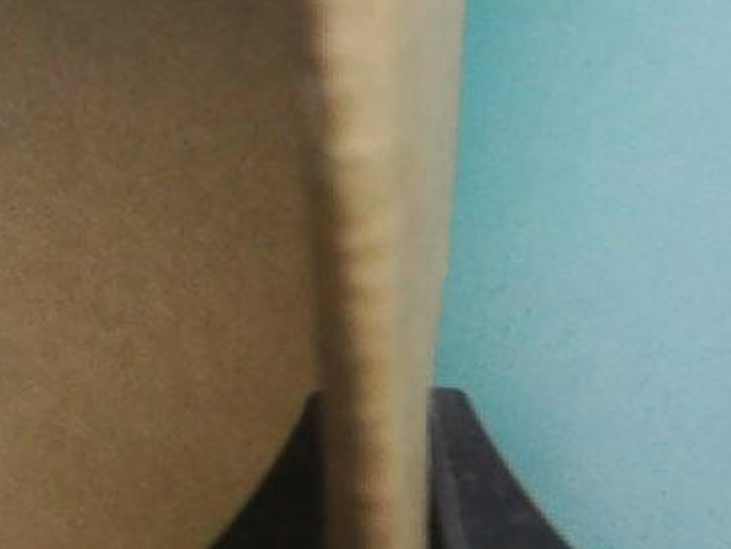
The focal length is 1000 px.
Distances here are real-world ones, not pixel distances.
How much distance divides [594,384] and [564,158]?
90mm

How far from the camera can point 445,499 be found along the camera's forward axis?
0.307ft

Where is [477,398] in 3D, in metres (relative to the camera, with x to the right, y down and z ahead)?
(0.041, 0.045, 0.367)

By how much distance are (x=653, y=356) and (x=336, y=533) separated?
0.292 metres

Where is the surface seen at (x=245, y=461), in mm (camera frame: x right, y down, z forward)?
(-22, 33, 183)

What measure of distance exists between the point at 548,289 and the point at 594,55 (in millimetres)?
103

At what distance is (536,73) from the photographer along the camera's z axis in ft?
1.330

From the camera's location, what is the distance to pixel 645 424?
35.5 centimetres

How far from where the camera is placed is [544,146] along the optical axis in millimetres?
395

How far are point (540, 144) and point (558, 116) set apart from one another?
0.047 feet

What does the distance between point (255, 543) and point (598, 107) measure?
13.34 inches

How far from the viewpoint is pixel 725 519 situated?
0.341 metres

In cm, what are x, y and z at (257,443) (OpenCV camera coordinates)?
(-1.9, 3.0, 18.2)

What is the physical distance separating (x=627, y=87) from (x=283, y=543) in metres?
0.345

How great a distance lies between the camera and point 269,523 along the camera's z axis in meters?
0.089

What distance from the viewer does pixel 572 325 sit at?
1.214 feet

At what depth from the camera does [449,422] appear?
0.371 feet

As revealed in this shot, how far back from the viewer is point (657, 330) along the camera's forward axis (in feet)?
1.196
